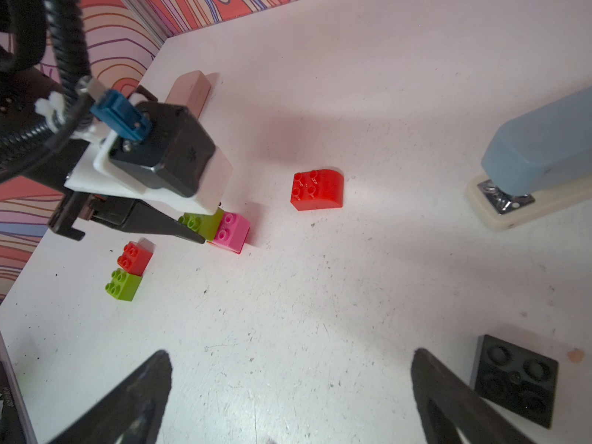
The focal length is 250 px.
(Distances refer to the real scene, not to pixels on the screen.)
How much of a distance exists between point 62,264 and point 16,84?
43.5 cm

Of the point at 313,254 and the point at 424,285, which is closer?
the point at 424,285

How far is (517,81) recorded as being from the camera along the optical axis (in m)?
0.217

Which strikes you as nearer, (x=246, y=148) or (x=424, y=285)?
(x=424, y=285)

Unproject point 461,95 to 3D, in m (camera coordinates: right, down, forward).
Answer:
(0.156, -0.111, 0.234)

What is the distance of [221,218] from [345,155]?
147 millimetres

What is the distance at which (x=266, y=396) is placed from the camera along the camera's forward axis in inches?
8.26

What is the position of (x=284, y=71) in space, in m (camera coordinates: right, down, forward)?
(-0.018, -0.212, 0.373)

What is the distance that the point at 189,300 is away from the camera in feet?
0.938

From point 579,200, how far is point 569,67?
0.375 ft

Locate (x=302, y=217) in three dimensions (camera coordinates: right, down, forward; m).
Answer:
(0.007, -0.005, 0.261)

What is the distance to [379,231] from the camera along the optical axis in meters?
0.220

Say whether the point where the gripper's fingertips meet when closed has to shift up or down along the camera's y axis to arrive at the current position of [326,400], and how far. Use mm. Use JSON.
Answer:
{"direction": "down", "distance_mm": 76}

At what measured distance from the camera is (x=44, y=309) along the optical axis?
0.414m

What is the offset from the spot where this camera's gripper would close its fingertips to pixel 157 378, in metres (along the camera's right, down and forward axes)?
(-0.047, 0.000, -0.010)

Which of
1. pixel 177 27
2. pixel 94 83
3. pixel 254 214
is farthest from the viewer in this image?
pixel 177 27

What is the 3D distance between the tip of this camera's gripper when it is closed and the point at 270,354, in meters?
0.142

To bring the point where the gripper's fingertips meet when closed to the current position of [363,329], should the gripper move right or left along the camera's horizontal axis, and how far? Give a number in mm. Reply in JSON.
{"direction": "right", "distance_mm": 54}

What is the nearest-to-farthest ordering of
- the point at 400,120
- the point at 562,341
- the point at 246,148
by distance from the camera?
the point at 562,341 < the point at 400,120 < the point at 246,148

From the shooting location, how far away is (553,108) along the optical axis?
0.136 metres

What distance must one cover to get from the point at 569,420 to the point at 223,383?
24.0cm

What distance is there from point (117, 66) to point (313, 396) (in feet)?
2.665

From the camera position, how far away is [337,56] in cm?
33.2

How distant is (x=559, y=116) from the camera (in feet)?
0.439

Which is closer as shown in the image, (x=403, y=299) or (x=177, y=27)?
(x=403, y=299)

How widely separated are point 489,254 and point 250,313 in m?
0.205

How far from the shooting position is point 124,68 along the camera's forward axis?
0.640 m
